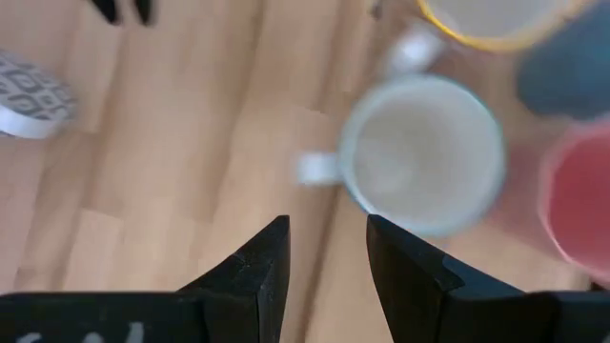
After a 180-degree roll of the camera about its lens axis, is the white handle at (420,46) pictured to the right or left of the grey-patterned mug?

left

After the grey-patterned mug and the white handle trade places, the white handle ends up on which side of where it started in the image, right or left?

left

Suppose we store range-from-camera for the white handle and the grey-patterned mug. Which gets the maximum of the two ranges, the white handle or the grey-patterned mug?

the grey-patterned mug

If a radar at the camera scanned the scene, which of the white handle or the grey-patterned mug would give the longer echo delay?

the grey-patterned mug

